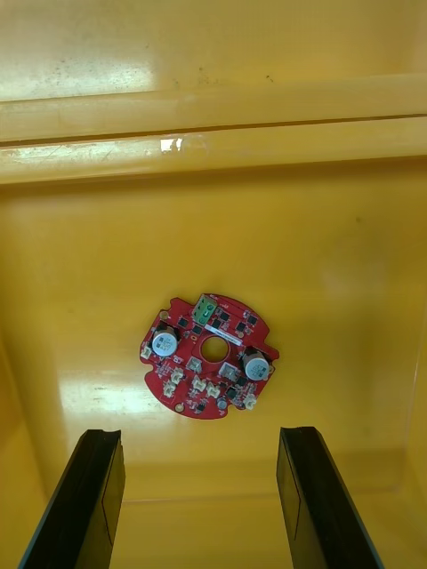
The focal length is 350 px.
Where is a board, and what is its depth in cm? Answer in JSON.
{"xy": [208, 356], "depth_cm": 24.4}
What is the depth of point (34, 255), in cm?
22.7
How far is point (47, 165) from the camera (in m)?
0.148
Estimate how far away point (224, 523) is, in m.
0.284
